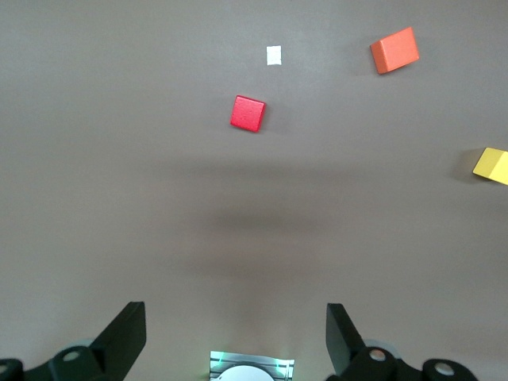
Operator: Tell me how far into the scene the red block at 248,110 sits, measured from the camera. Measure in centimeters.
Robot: 51.7
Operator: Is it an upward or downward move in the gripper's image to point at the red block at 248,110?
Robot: up
